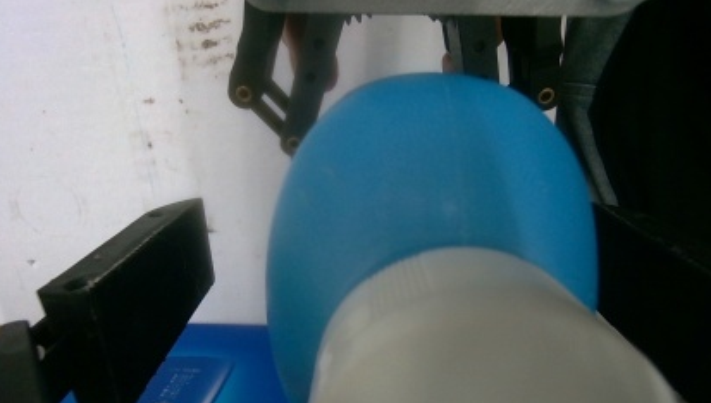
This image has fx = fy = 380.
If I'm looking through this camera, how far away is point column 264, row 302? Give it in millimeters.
306 millimeters.
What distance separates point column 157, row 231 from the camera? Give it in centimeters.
7.7 centimeters.
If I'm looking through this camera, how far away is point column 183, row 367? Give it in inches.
10.3 inches.
